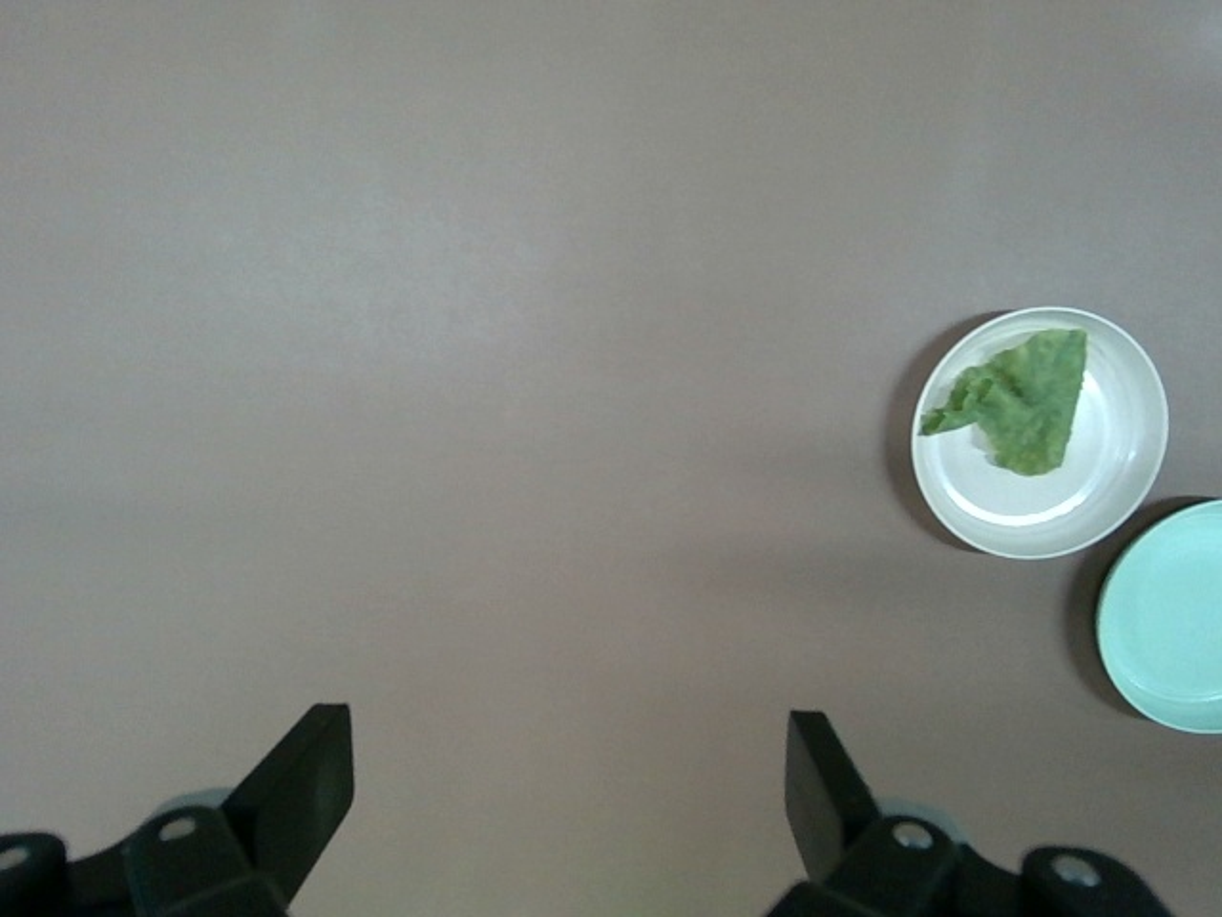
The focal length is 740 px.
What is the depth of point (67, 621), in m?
0.63
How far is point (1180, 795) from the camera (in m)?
0.64
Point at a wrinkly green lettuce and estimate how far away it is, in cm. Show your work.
Position in the image: (1020, 396)
Opposite edges: (959, 376), (1075, 409)
Span in pixels = √((1075 − 959)² + (409 − 376)²) = 121 px
Actual span ≈ 9.2 cm
Depth = focal length × actual span ÷ span in pixels = 740 × 9.2 ÷ 121 = 56.3 cm
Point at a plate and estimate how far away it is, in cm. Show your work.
Position in the image: (1007, 514)
Opposite edges: (946, 526), (1131, 341)
Span in pixels = √((1131 − 946)² + (526 − 341)²) = 262 px
Actual span ≈ 19.7 cm
Depth = focal length × actual span ÷ span in pixels = 740 × 19.7 ÷ 262 = 55.6 cm
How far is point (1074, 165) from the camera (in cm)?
56.6
